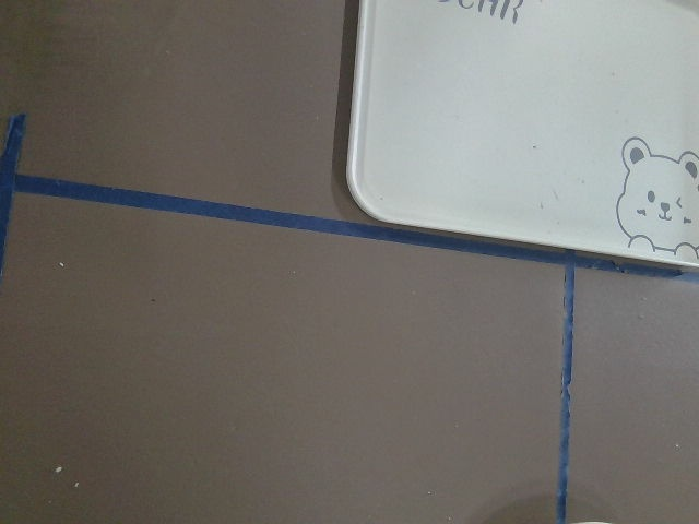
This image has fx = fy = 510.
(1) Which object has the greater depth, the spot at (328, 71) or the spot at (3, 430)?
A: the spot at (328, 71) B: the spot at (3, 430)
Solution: A
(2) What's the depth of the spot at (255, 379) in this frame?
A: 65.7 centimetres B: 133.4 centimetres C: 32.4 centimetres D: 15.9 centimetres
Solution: C
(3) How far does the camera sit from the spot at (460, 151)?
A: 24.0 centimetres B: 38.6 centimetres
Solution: B
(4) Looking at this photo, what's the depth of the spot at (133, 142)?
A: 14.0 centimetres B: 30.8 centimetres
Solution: B
